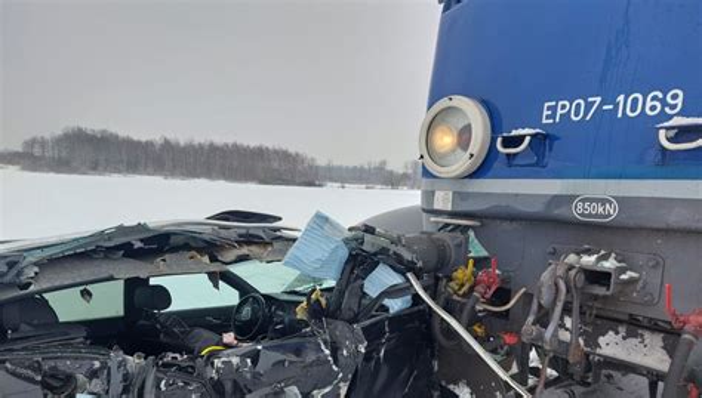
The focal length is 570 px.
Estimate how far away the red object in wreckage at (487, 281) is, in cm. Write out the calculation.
Edge pixels: (497, 261), (474, 292)
Real size ~ 15.0 cm
Apparent size = sqrt((497 - 474)**2 + (292 - 261)**2) = 39 px
Depth = focal length * real size / apparent size = 570 * 15.0 / 39 = 219.2 cm
